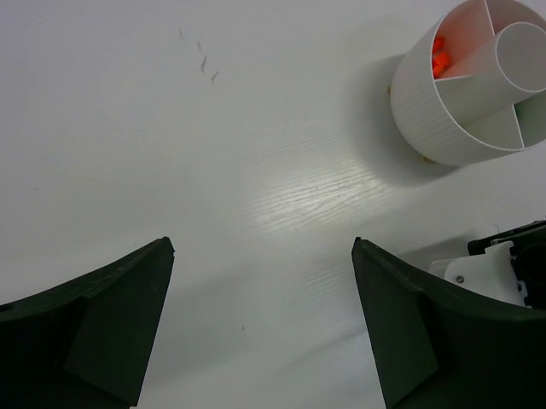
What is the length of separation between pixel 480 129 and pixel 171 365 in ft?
1.236

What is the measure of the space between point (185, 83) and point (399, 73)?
0.219m

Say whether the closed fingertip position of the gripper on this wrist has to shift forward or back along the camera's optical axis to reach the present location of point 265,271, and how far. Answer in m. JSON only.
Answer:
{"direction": "forward", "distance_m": 0.188}

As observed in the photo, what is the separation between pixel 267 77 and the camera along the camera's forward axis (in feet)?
1.175

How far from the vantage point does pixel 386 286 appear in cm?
10.7

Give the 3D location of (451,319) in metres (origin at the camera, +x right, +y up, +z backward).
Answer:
(0.036, -0.023, -0.068)

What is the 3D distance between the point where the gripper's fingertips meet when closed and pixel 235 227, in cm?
19.0

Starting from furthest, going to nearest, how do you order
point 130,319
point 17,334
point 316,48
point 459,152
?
1. point 316,48
2. point 459,152
3. point 130,319
4. point 17,334

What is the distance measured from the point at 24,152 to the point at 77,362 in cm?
31.2

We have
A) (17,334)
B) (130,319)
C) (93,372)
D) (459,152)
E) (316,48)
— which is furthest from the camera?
(316,48)

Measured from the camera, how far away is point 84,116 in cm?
32.3

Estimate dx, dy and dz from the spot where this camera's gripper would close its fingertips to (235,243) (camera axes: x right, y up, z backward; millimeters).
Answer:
(-34, -20, -185)

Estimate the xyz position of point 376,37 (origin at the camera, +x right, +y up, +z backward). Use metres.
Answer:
(0.116, 0.193, -0.385)

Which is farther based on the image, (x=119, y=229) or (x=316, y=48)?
(x=316, y=48)

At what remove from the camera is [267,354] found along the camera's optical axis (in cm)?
32.9

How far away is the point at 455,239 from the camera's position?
1.238ft

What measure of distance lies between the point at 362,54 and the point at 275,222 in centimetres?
21.8

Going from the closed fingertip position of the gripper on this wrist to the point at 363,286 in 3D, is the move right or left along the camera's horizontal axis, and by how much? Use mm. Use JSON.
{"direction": "right", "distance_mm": 42}

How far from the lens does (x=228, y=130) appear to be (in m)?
0.345

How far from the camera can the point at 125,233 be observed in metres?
0.319

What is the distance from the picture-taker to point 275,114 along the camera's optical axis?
355mm

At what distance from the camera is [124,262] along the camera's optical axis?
4.42 inches

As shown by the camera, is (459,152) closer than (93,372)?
No

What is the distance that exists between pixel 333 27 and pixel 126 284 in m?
0.371

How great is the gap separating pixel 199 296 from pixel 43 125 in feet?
0.727

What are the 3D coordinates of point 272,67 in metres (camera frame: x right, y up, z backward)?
(-0.004, 0.148, -0.360)

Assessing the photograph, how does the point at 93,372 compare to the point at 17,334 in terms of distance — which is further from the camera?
the point at 93,372
